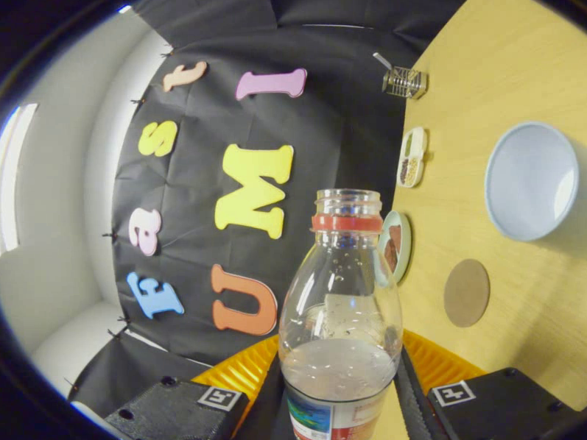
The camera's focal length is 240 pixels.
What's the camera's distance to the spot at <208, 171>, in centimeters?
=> Maybe 87.3 cm.
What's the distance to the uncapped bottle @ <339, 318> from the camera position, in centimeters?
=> 8.9 cm, roughly.
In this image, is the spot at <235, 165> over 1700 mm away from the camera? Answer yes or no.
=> No
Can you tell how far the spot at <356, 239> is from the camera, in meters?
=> Roughly 0.099 m from the viewpoint.
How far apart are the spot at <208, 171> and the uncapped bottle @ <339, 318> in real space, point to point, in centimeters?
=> It comes to 89.8 cm.
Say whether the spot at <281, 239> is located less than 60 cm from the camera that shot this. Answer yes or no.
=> No
